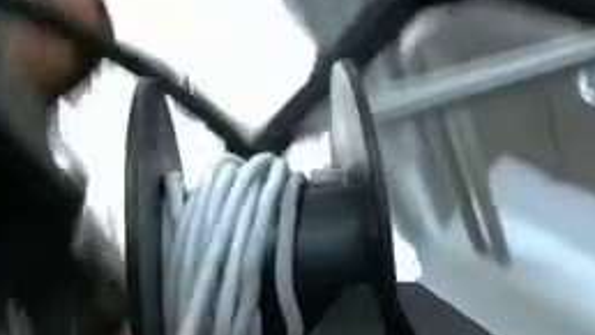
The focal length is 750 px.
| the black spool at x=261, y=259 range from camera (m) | 0.12 |
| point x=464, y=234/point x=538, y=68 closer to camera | point x=538, y=68 |
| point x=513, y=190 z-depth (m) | 3.83 |
